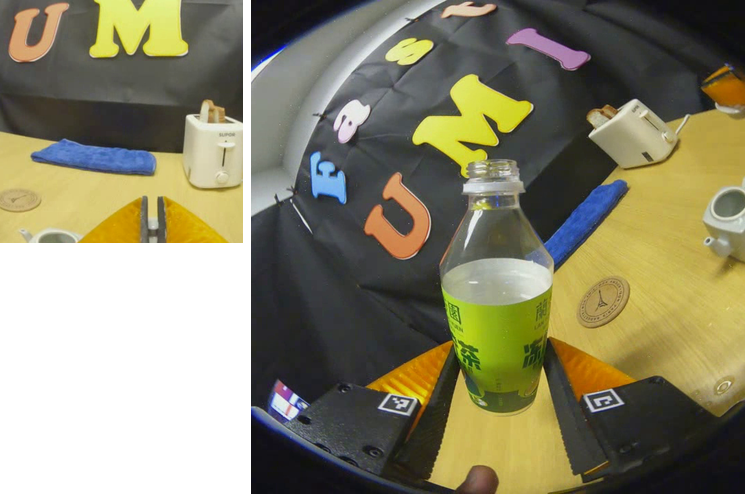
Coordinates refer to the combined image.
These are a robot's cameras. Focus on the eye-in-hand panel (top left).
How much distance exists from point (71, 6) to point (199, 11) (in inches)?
20.31

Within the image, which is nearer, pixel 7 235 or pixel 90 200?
pixel 7 235

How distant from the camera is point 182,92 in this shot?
25.29 inches

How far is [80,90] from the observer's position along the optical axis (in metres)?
0.761

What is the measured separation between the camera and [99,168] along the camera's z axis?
0.558 meters

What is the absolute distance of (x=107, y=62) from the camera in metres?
0.723

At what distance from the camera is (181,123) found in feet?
2.169

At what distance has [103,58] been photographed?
0.727 metres

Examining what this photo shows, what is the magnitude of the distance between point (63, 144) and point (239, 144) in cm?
54.8

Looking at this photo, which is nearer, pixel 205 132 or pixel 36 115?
pixel 205 132

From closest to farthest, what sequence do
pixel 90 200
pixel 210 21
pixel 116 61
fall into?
pixel 90 200
pixel 210 21
pixel 116 61

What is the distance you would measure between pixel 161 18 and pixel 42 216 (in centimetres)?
70.5

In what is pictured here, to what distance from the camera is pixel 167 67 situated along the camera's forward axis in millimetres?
651

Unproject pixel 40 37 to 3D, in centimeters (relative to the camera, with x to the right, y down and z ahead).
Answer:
(-36.0, -39.0, 80.7)

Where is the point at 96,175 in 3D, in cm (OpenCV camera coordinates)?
(-6.8, 15.7, 53.8)

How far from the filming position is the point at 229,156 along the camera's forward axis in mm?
408

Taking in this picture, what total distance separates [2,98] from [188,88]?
0.818m
